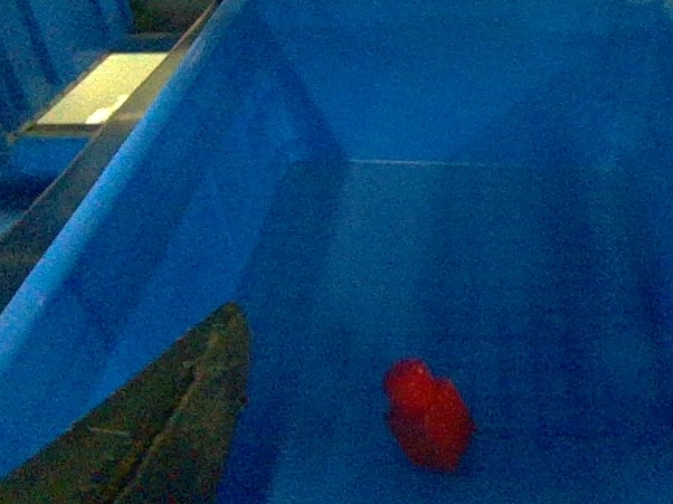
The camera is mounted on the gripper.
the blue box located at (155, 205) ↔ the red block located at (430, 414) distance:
0.176 m.
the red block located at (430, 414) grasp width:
0.040 m.
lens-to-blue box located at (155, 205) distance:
0.319 m.
